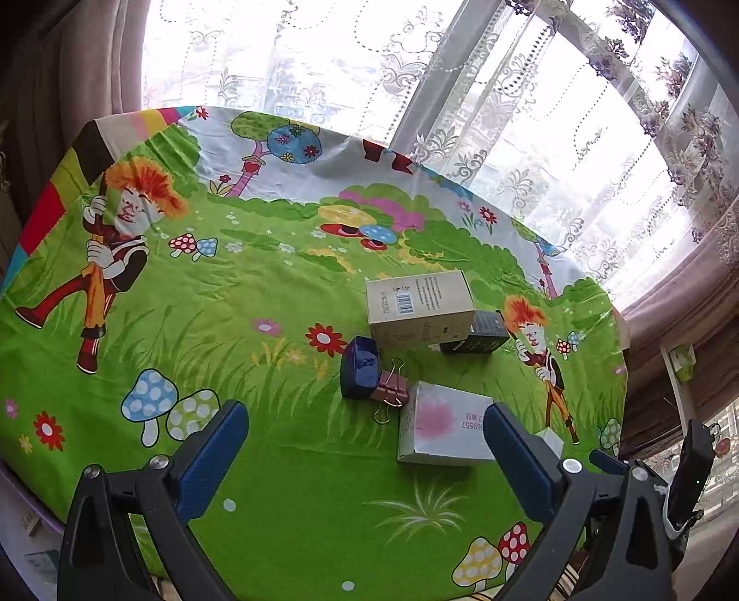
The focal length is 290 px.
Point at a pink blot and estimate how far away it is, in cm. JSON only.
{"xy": [443, 430], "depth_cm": 22.0}
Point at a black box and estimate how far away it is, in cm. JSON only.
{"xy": [480, 333], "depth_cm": 29.6}
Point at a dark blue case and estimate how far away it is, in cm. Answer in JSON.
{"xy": [360, 375], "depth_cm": 23.1}
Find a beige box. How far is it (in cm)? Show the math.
Location: (420, 309)
Edge pixels: (367, 316), (473, 303)
Apparent size = √((473 - 367)² + (316 - 303)²) = 107 px
Physical size ≈ 9.6 cm
Depth = focal length · physical size / apparent size = 290 · 9.6 / 107 = 26.0 cm
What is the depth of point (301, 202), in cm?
38.6
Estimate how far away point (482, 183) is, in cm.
51.4
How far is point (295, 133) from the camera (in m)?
0.416
